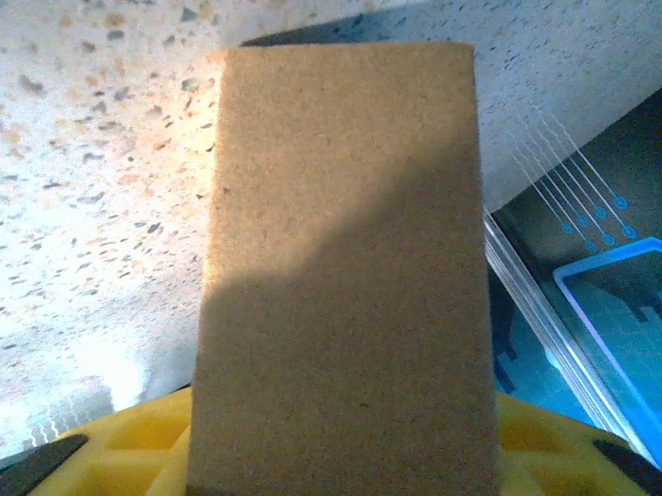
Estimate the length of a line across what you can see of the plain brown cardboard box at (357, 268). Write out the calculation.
Actual span ≈ 4.0 cm
Edges: (205, 268), (485, 268)
Span in pixels = 485 - 205 = 280 px
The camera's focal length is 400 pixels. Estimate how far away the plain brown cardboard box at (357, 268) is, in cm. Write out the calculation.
Depth = focal length * actual span / span in pixels = 400 * 4.0 / 280 = 5.7 cm
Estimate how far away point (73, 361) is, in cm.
19.0
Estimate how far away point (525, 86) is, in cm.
17.0
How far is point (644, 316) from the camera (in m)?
0.559
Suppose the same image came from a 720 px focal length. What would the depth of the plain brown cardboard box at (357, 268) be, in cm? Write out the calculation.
Depth = focal length * actual span / span in pixels = 720 * 4.0 / 280 = 10.3 cm
